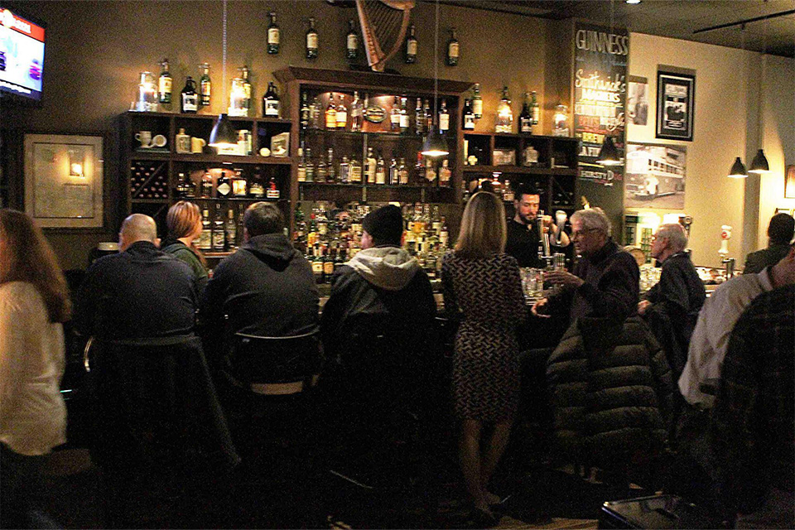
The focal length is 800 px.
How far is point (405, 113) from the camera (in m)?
7.451
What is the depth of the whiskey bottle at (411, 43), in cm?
759.0
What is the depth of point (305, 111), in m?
7.012
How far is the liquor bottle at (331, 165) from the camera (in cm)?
725.8
